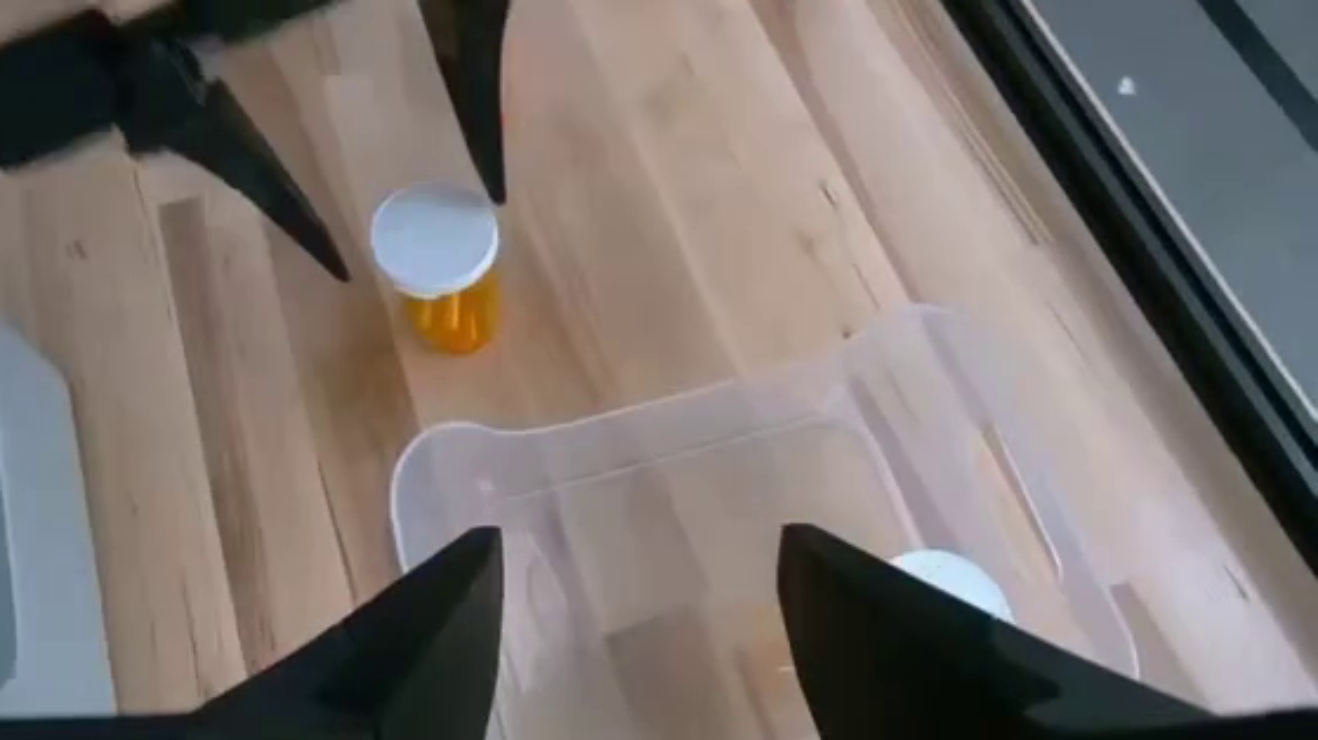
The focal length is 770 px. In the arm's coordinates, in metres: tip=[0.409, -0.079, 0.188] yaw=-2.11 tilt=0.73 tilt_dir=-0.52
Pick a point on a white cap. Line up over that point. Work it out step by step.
White cap: pixel (435, 227)
Spot straight below the gripper: (616, 657)
Gap right in the picture ≈ -0.066 m
Gap up in the picture ≈ 0.139 m
Picture right, in the arm's axes = (cos(yaw), sin(yaw)) = (cos(-2.11), sin(-2.11)) = (-0.513, -0.858)
Picture up, in the arm's axes = (-sin(yaw), cos(yaw)) = (0.858, -0.513)
Move = gap right × picture right + gap up × picture up = -0.066 × (-0.513, -0.858) + 0.139 × (0.858, -0.513) = (0.153, -0.015) m
Goal = tip + move = (0.409, -0.079) + (0.153, -0.015) = (0.562, -0.094) m
Distance to move = √(0.153² + (-0.015)²) = 0.154 m
Lined up before moving (within 0.02 m)? 0.154 ≥ 0.02, so no
